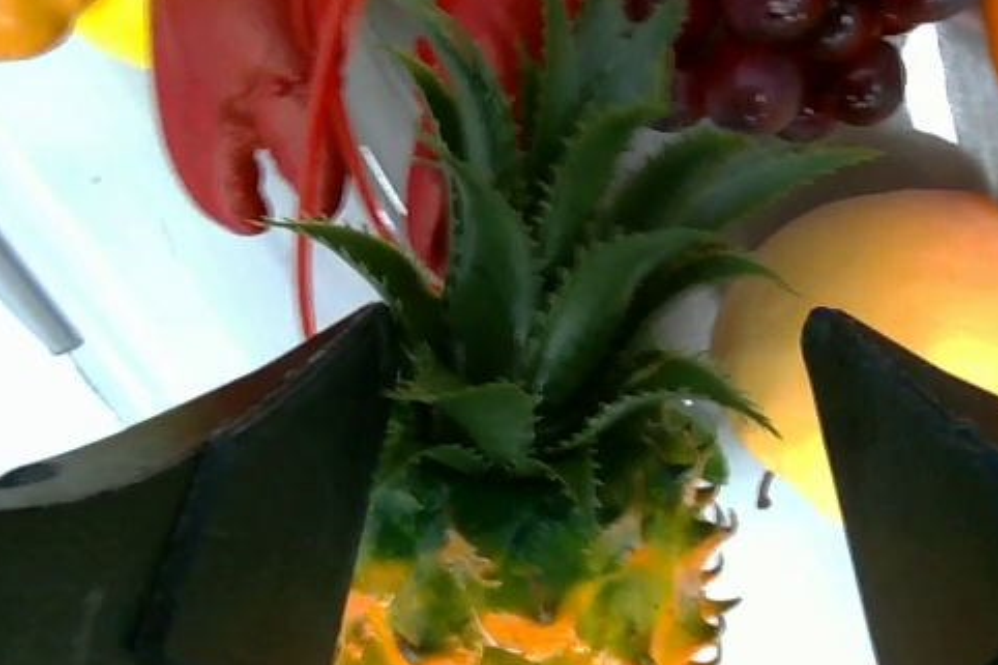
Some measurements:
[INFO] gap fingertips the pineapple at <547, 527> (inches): 1.4
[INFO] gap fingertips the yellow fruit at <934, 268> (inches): 2.7
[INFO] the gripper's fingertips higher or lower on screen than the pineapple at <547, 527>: higher
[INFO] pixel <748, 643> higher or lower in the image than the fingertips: lower
